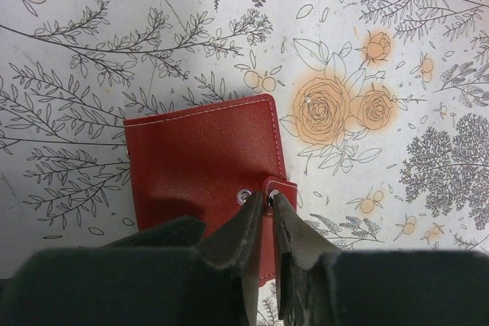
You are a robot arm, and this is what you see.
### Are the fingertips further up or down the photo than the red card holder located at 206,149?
down

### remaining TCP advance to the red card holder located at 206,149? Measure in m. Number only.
0.021

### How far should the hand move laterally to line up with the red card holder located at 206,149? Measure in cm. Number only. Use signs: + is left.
3.1

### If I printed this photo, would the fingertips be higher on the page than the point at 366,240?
yes

